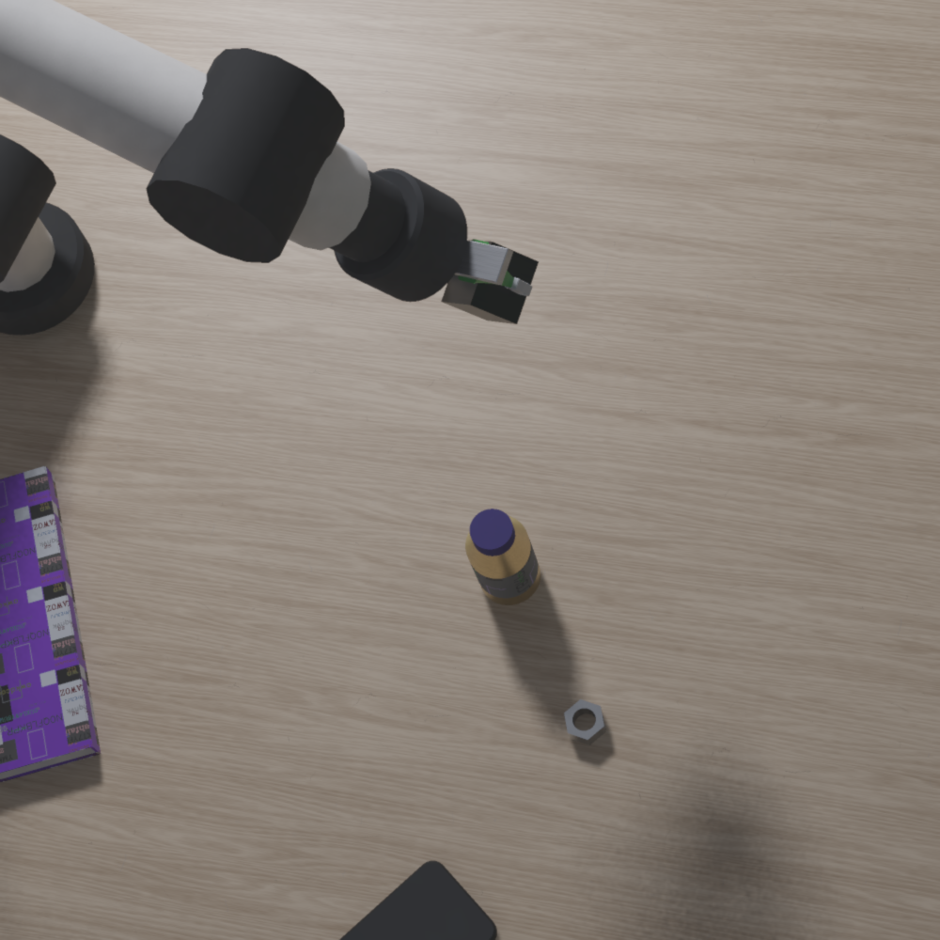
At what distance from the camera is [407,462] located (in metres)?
1.609

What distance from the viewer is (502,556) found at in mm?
1484

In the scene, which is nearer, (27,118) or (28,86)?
(28,86)

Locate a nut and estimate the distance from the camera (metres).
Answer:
(585, 710), 1.500 metres

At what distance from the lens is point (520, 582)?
1.518 m

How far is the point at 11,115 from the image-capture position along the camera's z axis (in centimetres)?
179.5

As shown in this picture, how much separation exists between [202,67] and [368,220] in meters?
0.593

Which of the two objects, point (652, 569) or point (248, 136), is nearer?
point (248, 136)

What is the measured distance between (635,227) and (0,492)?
20.57 inches

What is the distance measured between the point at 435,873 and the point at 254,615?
24.1cm

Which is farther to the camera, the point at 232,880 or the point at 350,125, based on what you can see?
the point at 350,125

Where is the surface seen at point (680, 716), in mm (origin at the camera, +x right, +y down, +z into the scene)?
(145, 171, 1497)

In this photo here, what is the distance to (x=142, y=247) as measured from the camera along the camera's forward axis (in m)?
1.722

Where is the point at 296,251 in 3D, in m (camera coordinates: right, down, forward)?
(-0.136, -0.172, 1.698)

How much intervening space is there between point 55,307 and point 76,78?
19.98 inches

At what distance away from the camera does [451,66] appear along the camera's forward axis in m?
1.744

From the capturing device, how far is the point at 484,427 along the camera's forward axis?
63.39 inches

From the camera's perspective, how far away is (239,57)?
1.181 m
